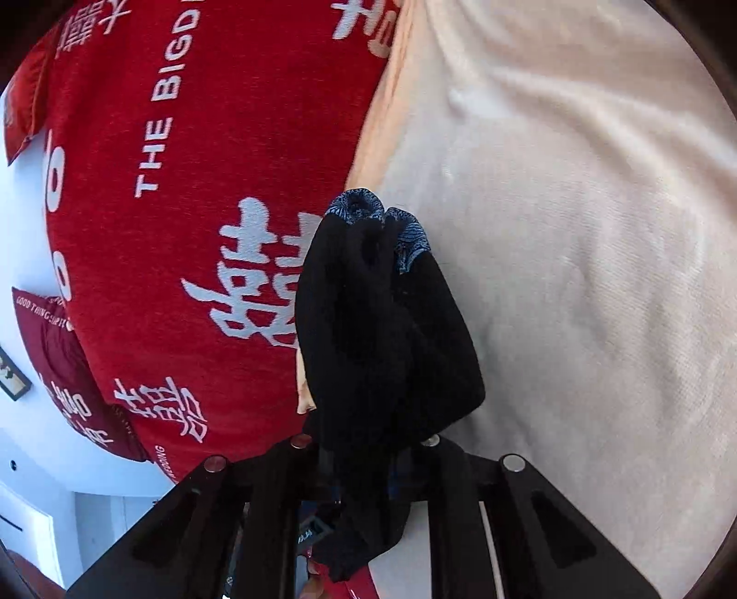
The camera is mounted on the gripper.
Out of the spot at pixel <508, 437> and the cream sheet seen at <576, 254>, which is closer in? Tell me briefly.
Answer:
The cream sheet seen at <576, 254>, I think.
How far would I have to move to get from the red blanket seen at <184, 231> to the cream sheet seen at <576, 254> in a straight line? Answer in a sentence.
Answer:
It's about 35 cm.
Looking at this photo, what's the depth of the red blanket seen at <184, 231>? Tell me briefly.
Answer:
27 cm or so.
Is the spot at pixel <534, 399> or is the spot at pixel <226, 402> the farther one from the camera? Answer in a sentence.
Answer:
The spot at pixel <226, 402> lies farther out.
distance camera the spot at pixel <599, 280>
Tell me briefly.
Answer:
Roughly 8 cm.
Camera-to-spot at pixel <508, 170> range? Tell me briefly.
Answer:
Somewhere near 12 cm.
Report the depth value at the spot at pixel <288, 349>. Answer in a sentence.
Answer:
It's roughly 36 cm from the lens.
